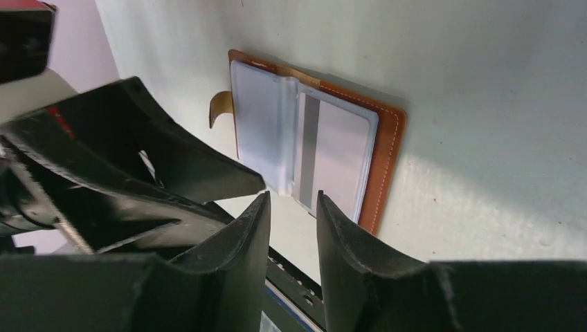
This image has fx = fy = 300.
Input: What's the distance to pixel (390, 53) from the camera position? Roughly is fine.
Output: 0.14 m
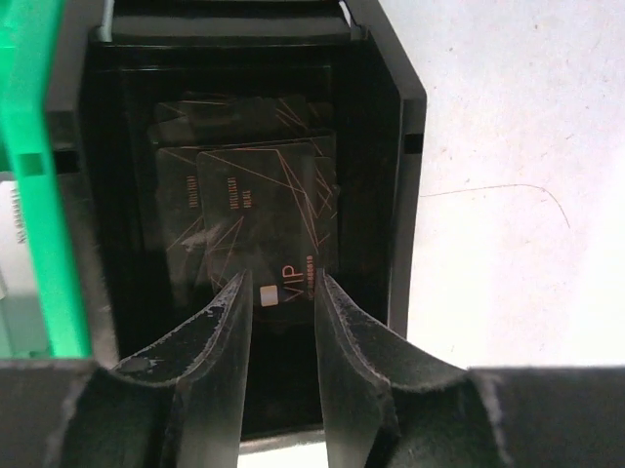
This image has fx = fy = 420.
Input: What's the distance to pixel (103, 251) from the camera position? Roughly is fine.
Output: 0.13 m
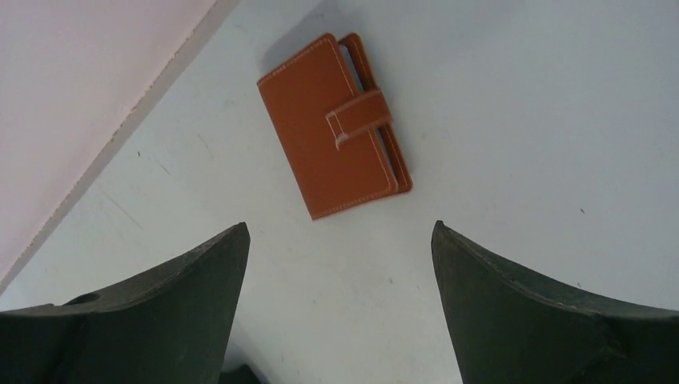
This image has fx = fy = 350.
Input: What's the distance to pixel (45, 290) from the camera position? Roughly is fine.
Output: 0.45 m
